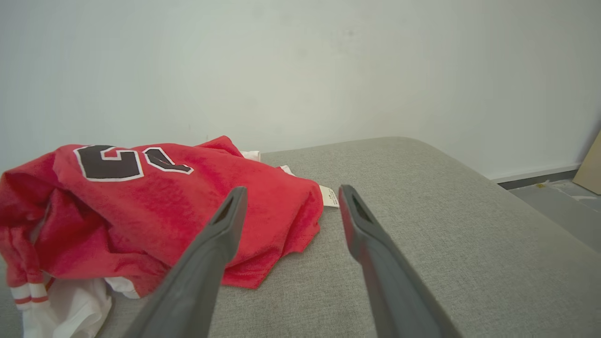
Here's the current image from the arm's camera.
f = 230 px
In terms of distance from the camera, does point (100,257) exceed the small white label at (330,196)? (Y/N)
N
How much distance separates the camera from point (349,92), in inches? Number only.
23.0
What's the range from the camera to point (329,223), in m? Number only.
0.261
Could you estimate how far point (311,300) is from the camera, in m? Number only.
0.191
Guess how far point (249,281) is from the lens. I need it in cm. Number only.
20.1
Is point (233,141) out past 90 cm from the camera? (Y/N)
N
